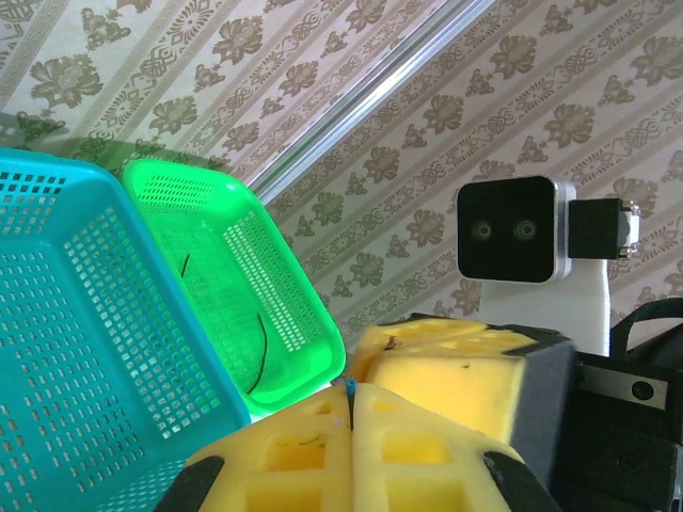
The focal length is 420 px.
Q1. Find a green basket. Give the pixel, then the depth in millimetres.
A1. x=304, y=321, 686 millimetres

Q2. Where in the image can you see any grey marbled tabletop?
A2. no grey marbled tabletop visible

